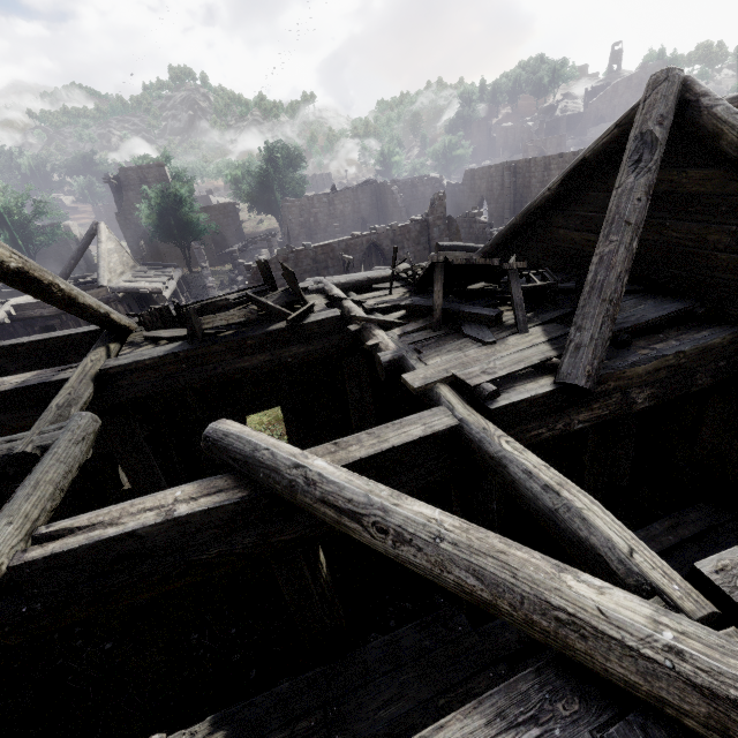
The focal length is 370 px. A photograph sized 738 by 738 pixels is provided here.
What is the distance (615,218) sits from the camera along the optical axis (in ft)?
15.2

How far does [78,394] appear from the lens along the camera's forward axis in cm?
573

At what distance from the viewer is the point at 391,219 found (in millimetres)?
39500

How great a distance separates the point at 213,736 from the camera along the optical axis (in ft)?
14.0

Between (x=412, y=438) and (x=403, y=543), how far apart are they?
1.49m

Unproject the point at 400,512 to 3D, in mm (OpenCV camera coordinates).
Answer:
(224, 1015, 2609)

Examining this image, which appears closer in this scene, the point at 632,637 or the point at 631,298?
the point at 632,637

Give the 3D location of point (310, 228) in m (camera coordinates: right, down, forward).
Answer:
(-6.15, -14.81, 39.00)

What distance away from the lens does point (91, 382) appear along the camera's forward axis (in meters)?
6.19

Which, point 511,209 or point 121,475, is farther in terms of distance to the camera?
point 511,209

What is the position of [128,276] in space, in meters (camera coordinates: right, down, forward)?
(-14.73, -5.69, 22.61)

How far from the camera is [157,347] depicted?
6.79 m

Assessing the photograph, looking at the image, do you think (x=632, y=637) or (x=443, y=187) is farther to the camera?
(x=443, y=187)

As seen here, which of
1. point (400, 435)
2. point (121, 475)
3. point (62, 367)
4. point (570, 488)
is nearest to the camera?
point (570, 488)

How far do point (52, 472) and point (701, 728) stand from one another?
218 inches

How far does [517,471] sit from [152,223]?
3575 cm

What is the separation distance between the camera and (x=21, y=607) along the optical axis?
313 centimetres

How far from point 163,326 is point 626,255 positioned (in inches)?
314

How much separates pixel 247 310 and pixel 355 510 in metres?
5.17

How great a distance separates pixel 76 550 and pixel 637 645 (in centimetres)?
402

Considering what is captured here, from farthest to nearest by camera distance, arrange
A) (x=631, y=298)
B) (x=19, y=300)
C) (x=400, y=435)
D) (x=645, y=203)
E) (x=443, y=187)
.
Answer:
(x=443, y=187), (x=19, y=300), (x=631, y=298), (x=645, y=203), (x=400, y=435)

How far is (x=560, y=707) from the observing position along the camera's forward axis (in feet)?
6.22

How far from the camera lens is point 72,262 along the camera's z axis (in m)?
20.9
